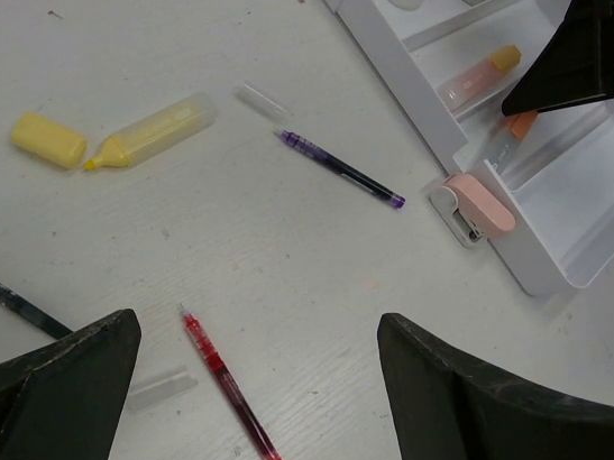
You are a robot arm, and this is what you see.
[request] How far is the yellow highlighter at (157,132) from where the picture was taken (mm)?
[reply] Approx. 306 mm.
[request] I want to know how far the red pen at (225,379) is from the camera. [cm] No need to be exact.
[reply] Approx. 29 cm.
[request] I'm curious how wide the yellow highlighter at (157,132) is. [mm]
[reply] Approx. 26 mm.
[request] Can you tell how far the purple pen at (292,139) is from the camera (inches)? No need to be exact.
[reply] Approx. 14 in.
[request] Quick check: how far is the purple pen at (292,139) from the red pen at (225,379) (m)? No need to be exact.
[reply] Approx. 0.19 m.
